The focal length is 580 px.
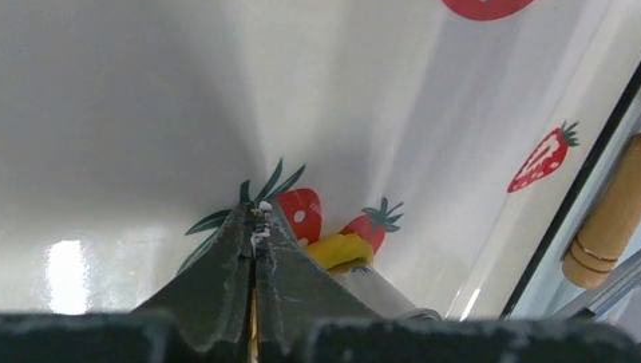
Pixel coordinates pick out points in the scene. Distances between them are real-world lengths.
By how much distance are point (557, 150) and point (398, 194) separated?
0.11 m

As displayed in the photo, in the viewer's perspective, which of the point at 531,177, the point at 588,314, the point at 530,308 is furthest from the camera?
the point at 588,314

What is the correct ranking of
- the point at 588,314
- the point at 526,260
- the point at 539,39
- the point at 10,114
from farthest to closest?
the point at 588,314 → the point at 526,260 → the point at 539,39 → the point at 10,114

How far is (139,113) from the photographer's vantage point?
113mm

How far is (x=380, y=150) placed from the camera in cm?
18.0

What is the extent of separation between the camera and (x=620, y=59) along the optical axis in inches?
10.01

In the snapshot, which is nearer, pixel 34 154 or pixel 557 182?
pixel 34 154

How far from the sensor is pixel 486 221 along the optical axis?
0.888 feet

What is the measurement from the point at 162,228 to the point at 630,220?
35.1 centimetres

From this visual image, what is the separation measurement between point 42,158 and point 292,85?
0.06 metres

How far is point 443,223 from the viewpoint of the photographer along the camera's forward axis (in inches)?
9.47

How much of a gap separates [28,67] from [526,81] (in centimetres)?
18.0

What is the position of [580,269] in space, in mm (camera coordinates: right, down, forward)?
(177, 60, 423)

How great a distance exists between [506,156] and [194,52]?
165mm

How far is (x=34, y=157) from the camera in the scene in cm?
10.3

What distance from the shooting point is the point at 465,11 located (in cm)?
16.9

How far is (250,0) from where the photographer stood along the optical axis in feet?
0.38

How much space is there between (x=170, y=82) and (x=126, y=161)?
0.063 ft

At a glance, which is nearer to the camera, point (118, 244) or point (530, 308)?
point (118, 244)

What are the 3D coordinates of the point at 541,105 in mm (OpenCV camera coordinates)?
(88, -31, 241)

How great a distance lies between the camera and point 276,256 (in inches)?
4.10

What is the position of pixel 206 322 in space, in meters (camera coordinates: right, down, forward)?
(-0.015, 0.018, 0.075)

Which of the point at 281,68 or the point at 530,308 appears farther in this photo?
the point at 530,308
